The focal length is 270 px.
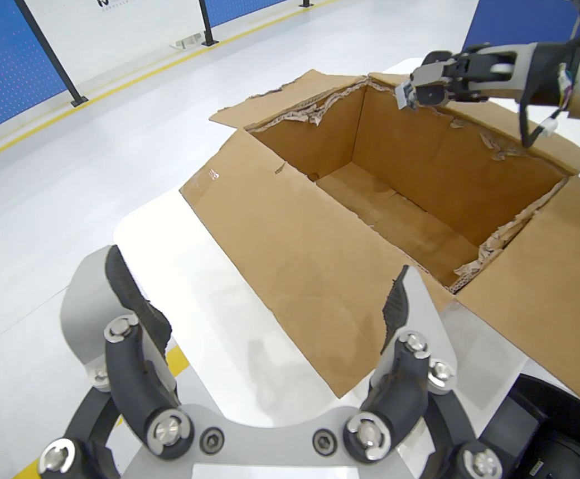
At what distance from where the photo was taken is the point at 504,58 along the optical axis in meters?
0.255

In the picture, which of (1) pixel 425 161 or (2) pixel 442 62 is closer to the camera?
(2) pixel 442 62

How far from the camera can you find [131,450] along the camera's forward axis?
73.0 centimetres

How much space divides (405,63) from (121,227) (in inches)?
34.93

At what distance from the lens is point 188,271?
0.400 m

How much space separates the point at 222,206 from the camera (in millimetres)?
304

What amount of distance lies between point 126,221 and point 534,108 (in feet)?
3.137

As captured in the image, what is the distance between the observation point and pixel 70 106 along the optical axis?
2.099 m

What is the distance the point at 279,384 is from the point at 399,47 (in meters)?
2.943

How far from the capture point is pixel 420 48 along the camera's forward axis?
93.44 inches

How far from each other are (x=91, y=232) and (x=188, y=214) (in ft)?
3.716

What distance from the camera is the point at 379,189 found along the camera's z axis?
498mm

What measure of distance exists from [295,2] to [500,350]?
4188 mm

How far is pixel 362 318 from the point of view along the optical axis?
207mm

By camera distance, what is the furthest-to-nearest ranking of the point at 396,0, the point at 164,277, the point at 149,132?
the point at 396,0
the point at 149,132
the point at 164,277

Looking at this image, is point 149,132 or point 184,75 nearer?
point 149,132

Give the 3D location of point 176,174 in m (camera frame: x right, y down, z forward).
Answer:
(-0.647, -0.373, 1.488)

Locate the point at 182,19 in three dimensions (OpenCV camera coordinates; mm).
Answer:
(-984, -2039, 2388)

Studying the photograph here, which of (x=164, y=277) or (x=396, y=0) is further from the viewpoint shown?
(x=396, y=0)

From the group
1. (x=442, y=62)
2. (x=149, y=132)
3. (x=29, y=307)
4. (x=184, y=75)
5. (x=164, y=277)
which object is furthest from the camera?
(x=184, y=75)

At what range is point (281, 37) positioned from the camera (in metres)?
2.656

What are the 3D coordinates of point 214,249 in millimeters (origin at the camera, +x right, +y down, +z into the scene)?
(-122, 16, 425)

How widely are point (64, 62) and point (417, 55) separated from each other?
9.461 feet
